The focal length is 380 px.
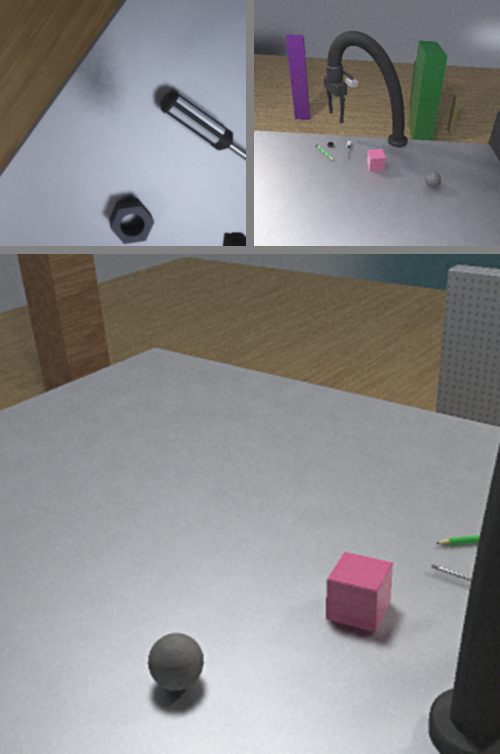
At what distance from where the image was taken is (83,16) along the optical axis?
110.5 cm

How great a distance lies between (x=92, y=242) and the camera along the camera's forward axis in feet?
0.880

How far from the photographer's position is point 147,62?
24.5cm

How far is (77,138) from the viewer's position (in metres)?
0.251

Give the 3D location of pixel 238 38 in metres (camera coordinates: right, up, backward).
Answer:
(0.071, 0.053, -0.248)

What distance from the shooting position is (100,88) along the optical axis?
245 mm

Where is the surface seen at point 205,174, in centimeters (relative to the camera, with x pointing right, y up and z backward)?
(5.5, -3.5, -26.6)

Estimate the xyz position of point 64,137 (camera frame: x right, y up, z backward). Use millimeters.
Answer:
(-39, -10, -250)

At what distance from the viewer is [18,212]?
0.845 ft

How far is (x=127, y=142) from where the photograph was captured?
0.255 meters

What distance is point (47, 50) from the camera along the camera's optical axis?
111.3cm

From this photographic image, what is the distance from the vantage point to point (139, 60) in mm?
244
